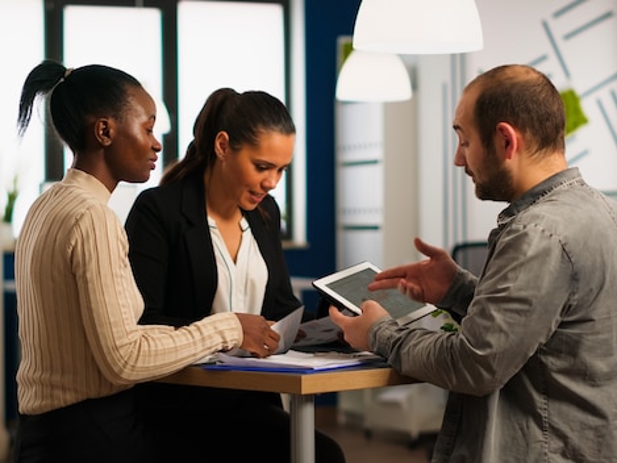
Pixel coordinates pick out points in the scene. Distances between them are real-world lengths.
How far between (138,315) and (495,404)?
67 centimetres

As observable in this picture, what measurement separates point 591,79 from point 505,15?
77 cm

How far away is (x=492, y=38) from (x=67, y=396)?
5212 mm

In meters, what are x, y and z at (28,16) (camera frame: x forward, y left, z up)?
(6.89, 1.67, 1.28)

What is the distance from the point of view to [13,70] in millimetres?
6872

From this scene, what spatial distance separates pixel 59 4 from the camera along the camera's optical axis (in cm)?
696

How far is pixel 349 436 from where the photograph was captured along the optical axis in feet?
20.6

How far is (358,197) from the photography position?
681 cm

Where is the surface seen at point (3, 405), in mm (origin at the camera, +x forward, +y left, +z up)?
(6368, 1681, -960)

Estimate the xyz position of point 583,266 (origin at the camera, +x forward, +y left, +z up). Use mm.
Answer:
(1952, -464, -59)

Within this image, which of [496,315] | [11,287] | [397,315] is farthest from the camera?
[11,287]

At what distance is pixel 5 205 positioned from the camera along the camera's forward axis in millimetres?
6681

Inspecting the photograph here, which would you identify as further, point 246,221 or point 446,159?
point 446,159

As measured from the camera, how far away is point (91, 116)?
7.30ft

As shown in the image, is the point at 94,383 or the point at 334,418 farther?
the point at 334,418

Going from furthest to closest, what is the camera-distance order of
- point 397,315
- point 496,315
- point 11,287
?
1. point 11,287
2. point 397,315
3. point 496,315

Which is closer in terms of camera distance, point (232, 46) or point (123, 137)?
point (123, 137)

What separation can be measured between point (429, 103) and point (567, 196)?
4.52 meters

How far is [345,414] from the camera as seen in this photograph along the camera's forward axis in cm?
678

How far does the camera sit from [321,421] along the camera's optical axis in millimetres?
6930

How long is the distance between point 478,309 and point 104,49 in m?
5.43

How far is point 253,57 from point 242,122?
4661mm

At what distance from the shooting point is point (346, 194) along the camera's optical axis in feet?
22.8
